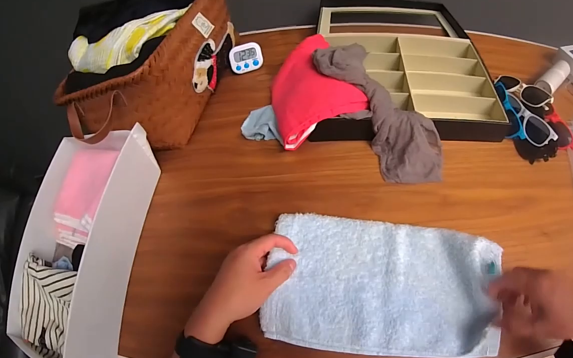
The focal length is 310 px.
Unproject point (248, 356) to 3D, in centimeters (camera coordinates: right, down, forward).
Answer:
(-5.2, 19.8, 31.0)

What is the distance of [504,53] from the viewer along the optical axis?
1.662ft

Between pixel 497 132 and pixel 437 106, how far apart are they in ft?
0.442

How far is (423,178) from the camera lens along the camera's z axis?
0.418 m

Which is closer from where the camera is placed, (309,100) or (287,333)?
(287,333)

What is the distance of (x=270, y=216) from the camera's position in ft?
1.420

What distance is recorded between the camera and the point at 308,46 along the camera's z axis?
0.549 m

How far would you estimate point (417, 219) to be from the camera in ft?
1.278

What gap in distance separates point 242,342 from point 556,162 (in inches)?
22.47

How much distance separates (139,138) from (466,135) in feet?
1.856

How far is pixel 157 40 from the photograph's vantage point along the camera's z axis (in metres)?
0.420

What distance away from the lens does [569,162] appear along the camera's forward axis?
1.246ft

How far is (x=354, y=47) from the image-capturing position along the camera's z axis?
508 millimetres

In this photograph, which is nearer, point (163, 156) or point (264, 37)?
point (163, 156)

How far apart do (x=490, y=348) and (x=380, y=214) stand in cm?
23.7

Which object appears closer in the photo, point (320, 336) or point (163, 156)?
point (320, 336)

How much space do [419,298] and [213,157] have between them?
1.244ft

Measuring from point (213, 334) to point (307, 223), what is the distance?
0.189 meters

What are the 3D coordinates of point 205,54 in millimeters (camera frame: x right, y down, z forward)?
(-150, -217, 505)

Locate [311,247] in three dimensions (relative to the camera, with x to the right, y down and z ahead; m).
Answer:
(0.032, 0.088, 0.393)

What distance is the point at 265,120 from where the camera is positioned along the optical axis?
0.517 meters
